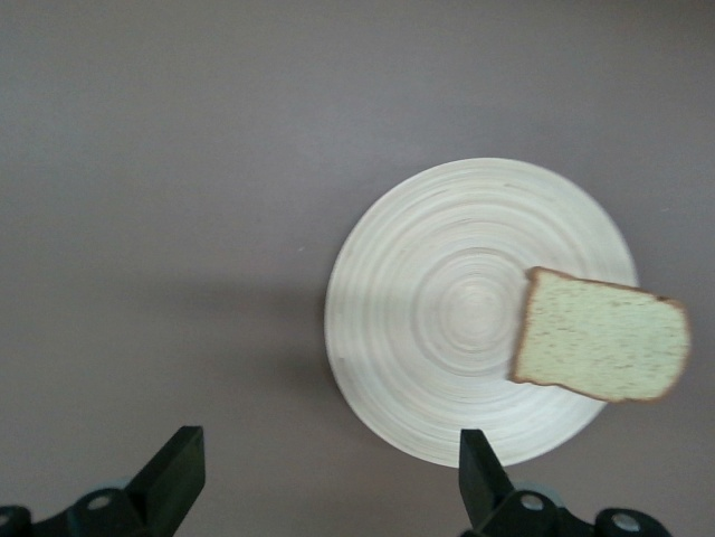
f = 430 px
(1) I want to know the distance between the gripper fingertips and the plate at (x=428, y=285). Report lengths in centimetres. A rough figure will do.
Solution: Close to 28 cm.
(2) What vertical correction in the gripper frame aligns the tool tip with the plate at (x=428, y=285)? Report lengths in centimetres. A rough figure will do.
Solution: Shift 3 cm up.
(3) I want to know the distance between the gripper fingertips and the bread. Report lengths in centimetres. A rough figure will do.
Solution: Close to 33 cm.
